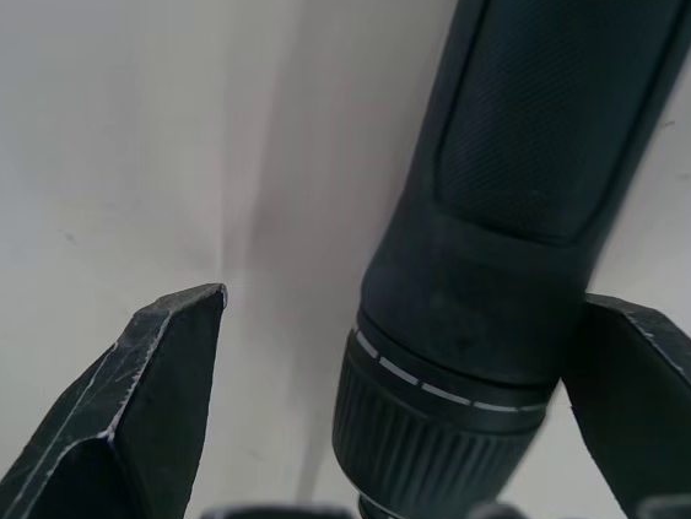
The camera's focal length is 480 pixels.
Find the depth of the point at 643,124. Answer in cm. About 6.6 cm.
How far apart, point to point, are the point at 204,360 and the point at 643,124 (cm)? Best guess: 8.2 cm.
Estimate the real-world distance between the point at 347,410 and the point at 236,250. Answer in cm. About 4.1 cm.
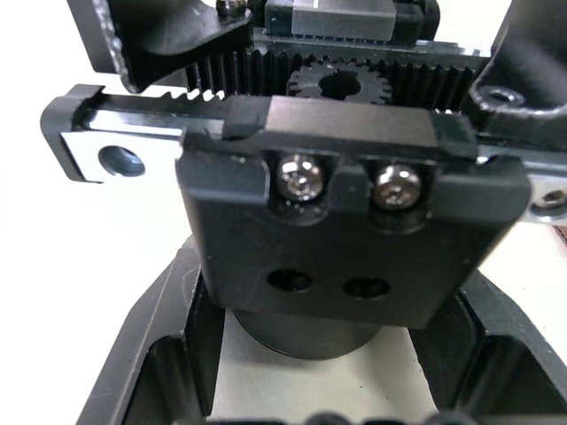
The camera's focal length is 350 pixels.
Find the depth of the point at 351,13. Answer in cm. About 6.8 cm.
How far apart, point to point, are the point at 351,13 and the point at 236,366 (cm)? Best guess: 8.7 cm.
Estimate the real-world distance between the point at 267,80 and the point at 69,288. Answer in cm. About 8.3 cm.
